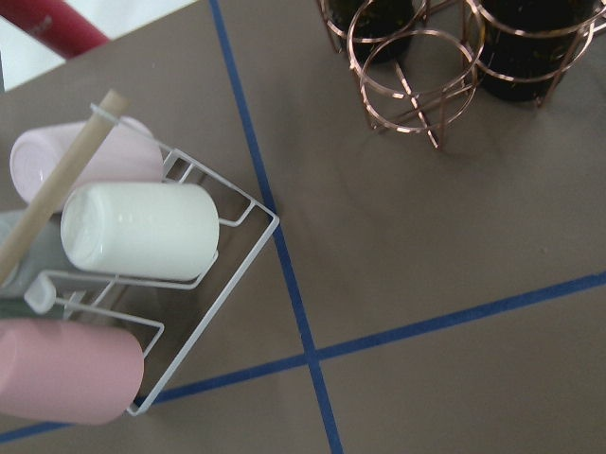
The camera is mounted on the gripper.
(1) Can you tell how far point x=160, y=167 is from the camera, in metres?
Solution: 0.347 m
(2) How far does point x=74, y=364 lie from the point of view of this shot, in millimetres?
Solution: 304 mm
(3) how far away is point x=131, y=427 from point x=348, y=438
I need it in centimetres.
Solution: 20.4 cm
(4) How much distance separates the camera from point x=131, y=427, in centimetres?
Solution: 41.0 cm
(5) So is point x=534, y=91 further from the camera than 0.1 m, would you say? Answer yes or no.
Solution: yes
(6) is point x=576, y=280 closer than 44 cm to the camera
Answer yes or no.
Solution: yes
